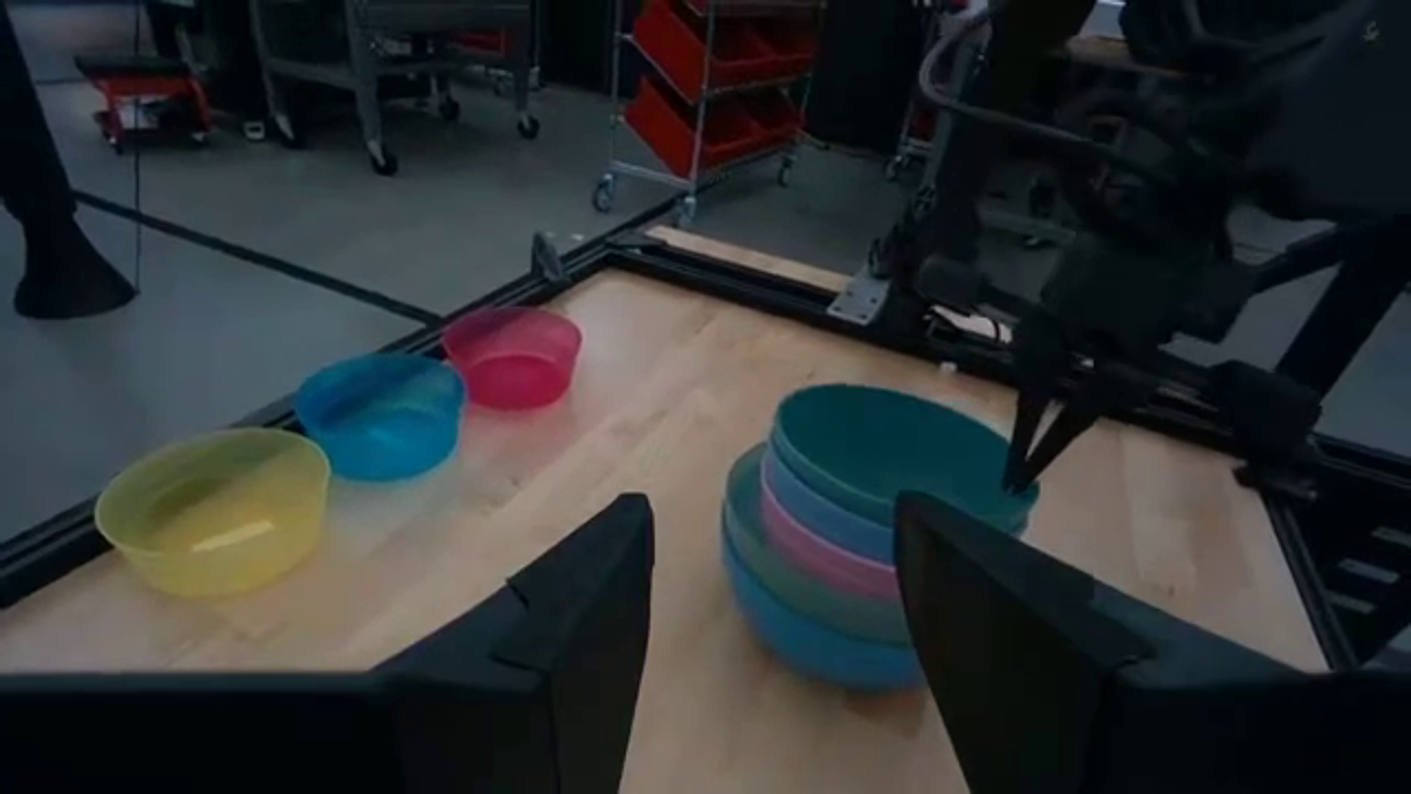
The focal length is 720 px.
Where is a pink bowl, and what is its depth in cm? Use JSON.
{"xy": [512, 345], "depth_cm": 66.4}
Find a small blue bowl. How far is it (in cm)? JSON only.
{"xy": [849, 662], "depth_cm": 36.0}
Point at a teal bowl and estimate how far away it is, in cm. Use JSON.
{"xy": [869, 442], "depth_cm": 43.9}
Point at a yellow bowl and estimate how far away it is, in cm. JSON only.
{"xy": [208, 514], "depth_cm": 45.2}
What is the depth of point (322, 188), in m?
3.135
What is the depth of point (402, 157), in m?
3.641
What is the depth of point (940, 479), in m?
0.426
